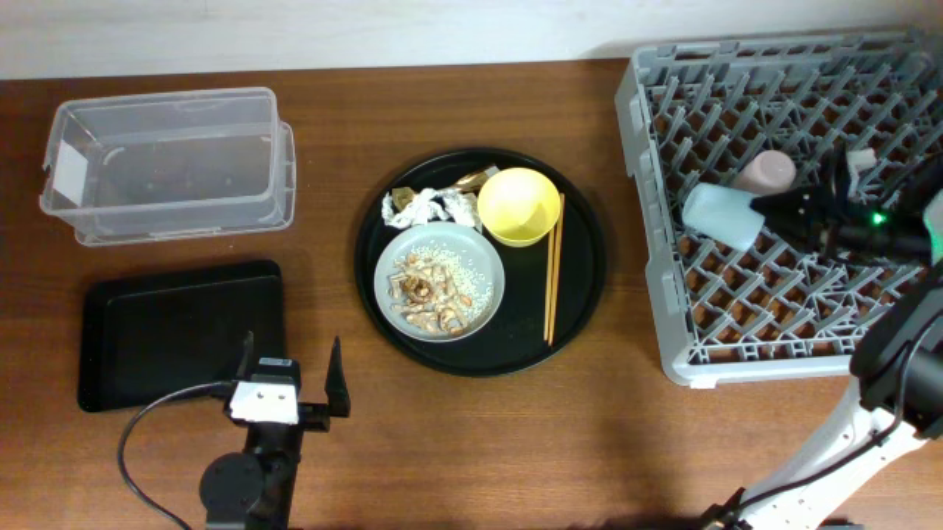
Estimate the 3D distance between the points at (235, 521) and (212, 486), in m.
0.039
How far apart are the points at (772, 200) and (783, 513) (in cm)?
37.0
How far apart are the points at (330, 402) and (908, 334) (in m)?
0.543
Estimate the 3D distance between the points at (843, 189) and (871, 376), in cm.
28.7
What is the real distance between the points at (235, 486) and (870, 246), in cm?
71.7
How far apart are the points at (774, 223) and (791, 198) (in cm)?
3.6
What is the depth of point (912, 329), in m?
0.538
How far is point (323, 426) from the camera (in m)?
0.732
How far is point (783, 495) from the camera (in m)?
0.645
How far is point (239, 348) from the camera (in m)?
0.745
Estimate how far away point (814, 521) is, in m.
0.640
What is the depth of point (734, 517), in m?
0.693
